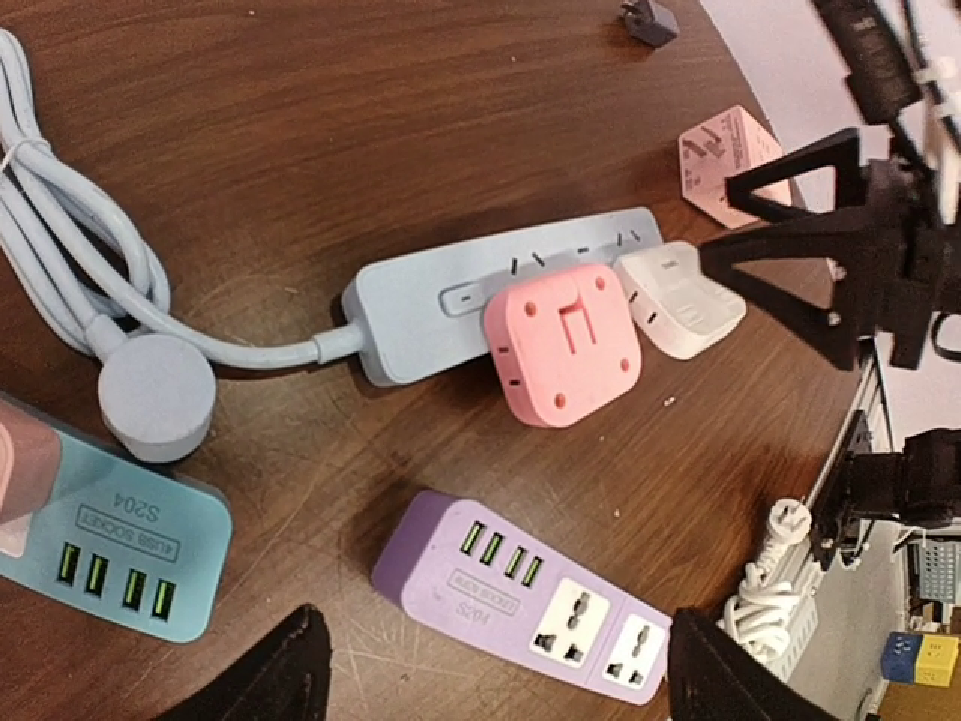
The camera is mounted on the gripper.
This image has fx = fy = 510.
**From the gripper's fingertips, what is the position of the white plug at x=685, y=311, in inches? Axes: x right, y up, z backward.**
(3.3, 3.2, -4.5)

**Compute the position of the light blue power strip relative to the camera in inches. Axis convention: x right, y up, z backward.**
(-4.1, -1.9, -4.5)

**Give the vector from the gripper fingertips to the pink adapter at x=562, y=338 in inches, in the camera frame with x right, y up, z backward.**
(1.0, 2.6, -3.9)

